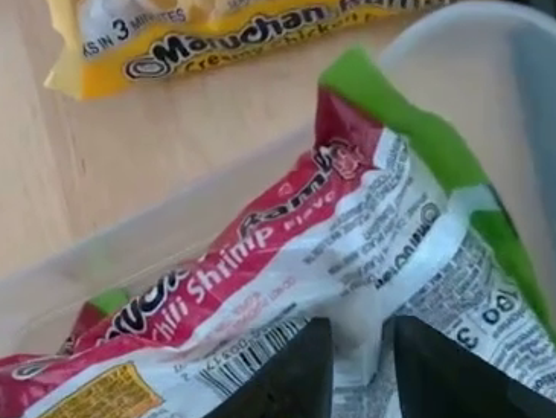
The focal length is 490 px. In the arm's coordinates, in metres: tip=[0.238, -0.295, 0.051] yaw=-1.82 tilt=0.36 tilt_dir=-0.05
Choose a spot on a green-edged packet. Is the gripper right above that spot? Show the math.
Green-edged packet: pixel (355, 264)
Spot straight below the gripper: (359, 337)
Error right in the image ≈ -0.001 m
Error up in the image ≈ 0.016 m
Image right, in the arm's axes = (cos(yaw), sin(yaw)) = (cos(-1.82), sin(-1.82)) = (-0.247, -0.969)
Image up, in the arm's axes = (-sin(yaw), cos(yaw)) = (0.969, -0.247)
Move = error right × image right + error up × image up = -0.001 × (-0.247, -0.969) + 0.016 × (0.969, -0.247) = (0.016, -0.003) m
Target = tip + move = (0.238, -0.295) + (0.016, -0.003) = (0.254, -0.298) m
Distance to move = √(0.016² + (-0.003)²) = 0.016 m
Lined up (within 0.02 m)? 0.016 < 0.02, so yes
